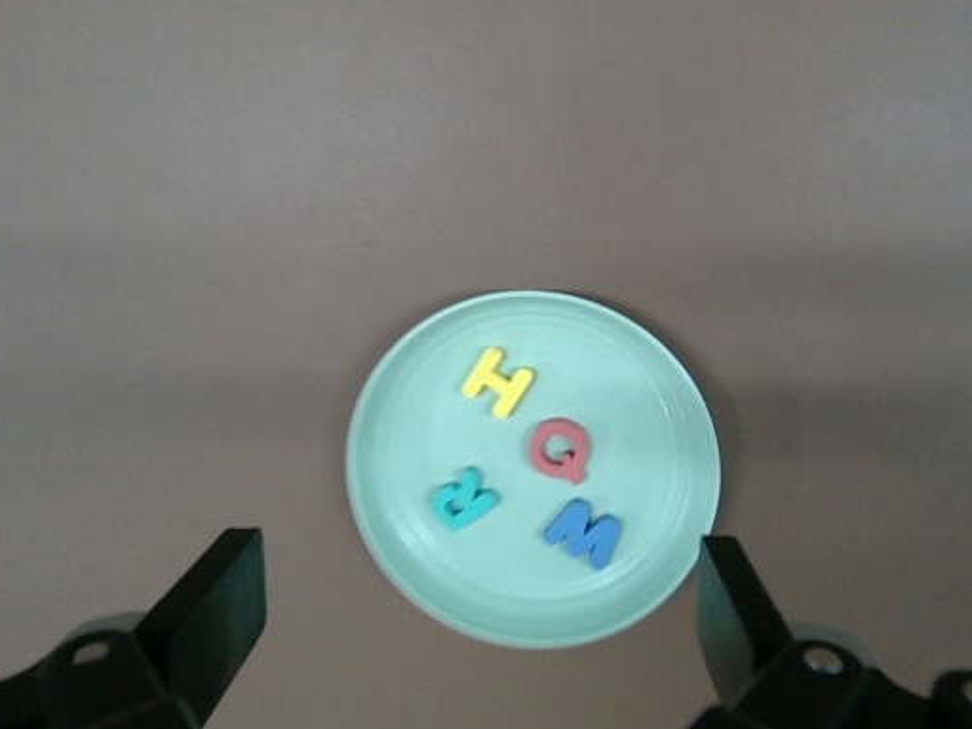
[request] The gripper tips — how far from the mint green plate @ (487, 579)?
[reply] Approx. 0.281 meters
